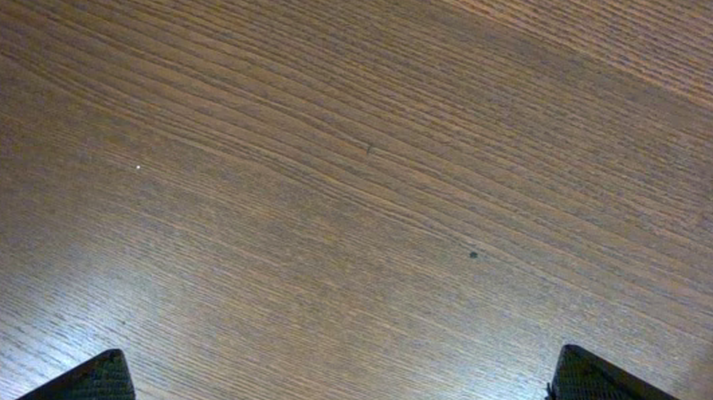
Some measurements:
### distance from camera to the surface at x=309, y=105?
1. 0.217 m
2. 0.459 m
1

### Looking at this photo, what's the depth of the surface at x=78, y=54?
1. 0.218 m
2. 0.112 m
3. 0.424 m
1

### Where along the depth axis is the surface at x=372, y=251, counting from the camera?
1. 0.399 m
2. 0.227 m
2

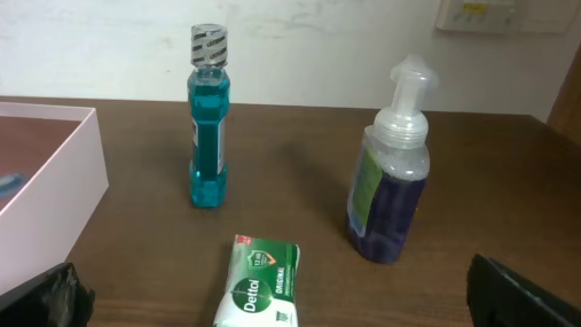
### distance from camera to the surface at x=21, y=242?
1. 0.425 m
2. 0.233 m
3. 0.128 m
2

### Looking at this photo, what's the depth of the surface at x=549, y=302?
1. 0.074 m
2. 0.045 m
1

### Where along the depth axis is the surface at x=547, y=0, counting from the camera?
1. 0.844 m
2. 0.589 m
2

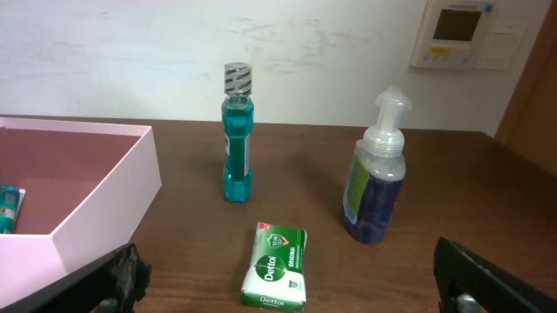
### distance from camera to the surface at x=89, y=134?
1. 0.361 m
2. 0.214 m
1

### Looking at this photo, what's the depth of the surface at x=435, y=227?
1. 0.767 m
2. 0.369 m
2

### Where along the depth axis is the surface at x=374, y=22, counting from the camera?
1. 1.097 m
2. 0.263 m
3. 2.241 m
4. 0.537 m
4

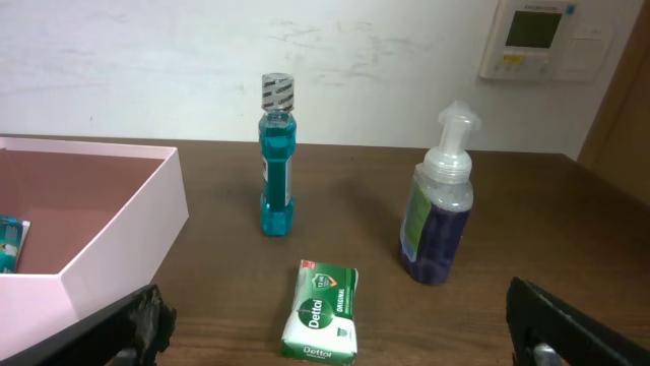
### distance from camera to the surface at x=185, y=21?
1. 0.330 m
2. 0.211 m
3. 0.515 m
3

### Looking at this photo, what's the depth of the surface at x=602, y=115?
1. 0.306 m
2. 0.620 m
2

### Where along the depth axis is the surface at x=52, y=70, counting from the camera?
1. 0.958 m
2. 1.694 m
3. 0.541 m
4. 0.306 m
3

